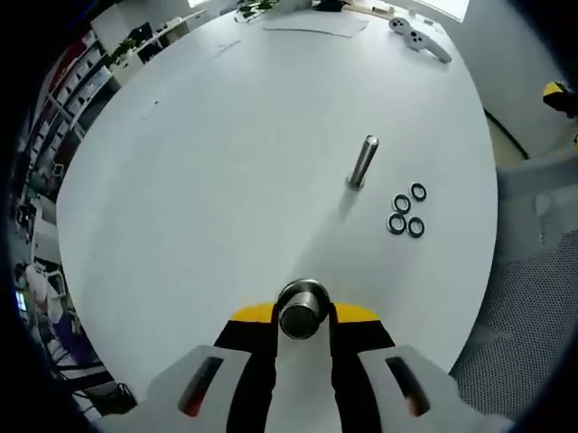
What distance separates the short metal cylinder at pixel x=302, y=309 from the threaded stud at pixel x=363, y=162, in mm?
106 millimeters
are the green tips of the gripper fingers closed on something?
The fingertips are yellow, not green, and they're closed on a round part.
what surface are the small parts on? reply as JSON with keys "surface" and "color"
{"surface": "tabletop", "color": "white"}
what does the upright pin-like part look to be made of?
shiny metal
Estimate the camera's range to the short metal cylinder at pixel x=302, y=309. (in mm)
81 millimeters
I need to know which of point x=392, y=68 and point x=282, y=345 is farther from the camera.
point x=392, y=68
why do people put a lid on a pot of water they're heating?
so it boils faster
